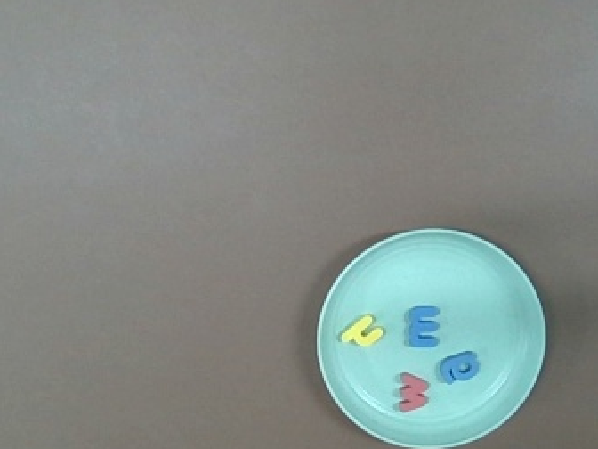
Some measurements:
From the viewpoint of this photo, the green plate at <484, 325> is 24.5 inches away.
